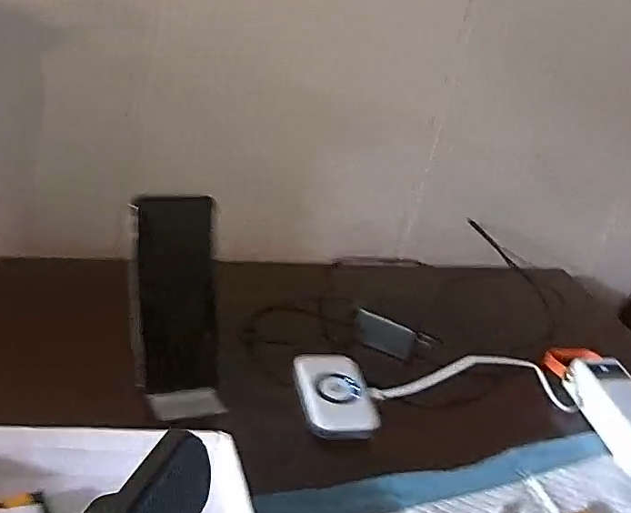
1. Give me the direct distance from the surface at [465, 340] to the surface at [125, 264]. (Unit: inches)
16.2 in
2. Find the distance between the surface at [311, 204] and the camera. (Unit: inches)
28.8 in
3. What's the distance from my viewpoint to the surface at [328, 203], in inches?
29.0 in
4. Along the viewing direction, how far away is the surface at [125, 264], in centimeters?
64.4 cm
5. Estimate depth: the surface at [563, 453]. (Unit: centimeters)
47.0 cm
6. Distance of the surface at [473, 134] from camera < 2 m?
Yep
